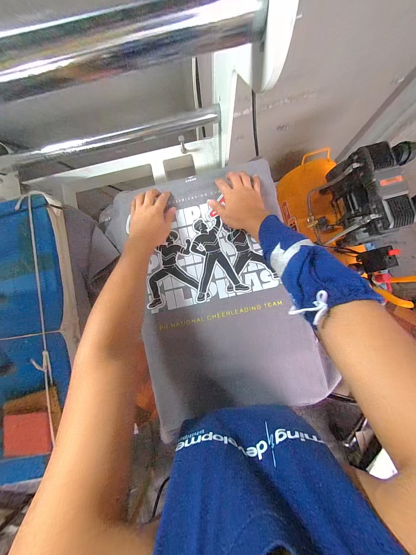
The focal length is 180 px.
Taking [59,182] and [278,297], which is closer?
[278,297]

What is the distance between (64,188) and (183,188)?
1.482 ft

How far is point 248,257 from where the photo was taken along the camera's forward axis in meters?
0.443

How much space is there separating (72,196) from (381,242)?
1611 millimetres

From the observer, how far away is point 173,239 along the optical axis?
455 mm

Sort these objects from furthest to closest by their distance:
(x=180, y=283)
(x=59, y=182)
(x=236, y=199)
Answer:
(x=59, y=182), (x=180, y=283), (x=236, y=199)

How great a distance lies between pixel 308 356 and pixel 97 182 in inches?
37.38

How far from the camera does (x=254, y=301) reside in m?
0.433

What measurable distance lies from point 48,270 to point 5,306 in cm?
11.3

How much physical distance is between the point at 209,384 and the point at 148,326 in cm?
19.9

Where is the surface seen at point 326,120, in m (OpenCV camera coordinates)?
(0.544, -0.723, 0.845)

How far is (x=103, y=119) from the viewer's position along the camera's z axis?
0.603 metres

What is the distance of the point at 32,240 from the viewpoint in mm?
416

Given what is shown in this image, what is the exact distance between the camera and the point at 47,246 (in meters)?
0.424

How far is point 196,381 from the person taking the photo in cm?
42.8

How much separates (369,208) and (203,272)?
1.887 feet

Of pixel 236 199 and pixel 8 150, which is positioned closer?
pixel 236 199

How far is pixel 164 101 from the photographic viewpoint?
0.572 meters

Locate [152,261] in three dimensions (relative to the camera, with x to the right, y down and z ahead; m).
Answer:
(-0.138, -0.040, 0.455)

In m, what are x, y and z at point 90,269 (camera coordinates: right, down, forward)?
(-0.322, -0.021, 0.501)

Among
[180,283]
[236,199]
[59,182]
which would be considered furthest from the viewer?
[59,182]

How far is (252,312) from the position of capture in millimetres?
431

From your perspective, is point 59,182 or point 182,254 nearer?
point 182,254
